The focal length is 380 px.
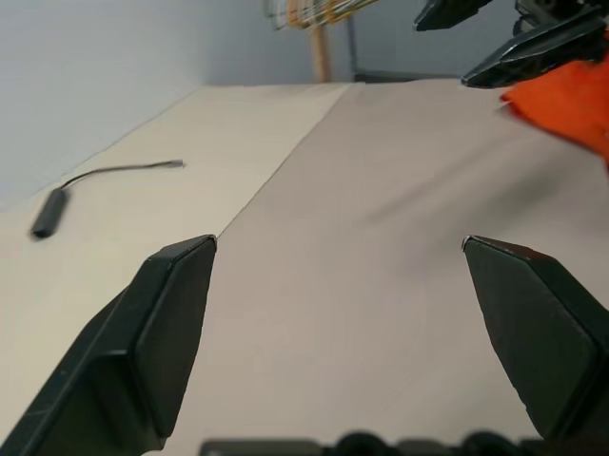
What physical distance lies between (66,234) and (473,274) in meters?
0.541

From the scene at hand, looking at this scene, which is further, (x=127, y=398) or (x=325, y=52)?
(x=325, y=52)

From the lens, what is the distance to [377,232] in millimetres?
368

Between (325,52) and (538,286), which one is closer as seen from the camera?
(538,286)

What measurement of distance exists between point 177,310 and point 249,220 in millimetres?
367

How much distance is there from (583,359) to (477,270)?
0.041 metres

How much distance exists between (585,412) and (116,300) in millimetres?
87

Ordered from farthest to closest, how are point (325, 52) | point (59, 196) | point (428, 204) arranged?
point (325, 52)
point (59, 196)
point (428, 204)

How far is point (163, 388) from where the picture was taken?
68mm

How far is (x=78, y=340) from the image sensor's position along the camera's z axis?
63mm

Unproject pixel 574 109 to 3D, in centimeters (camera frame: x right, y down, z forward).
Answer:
(34.3, -15.1, 46.6)

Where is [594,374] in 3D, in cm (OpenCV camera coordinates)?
(4.8, 2.4, 6.0)

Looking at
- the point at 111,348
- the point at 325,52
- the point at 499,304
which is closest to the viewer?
the point at 111,348

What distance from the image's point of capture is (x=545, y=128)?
0.483 meters

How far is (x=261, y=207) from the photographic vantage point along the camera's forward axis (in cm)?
45.8

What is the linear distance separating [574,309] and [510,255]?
0.020 meters

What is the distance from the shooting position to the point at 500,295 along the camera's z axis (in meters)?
0.088

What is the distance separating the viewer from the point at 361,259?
0.340 m

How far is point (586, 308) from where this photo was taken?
0.216 feet

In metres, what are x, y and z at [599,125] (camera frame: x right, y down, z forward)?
(0.351, -0.122, 0.437)

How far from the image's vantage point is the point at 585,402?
0.062 m
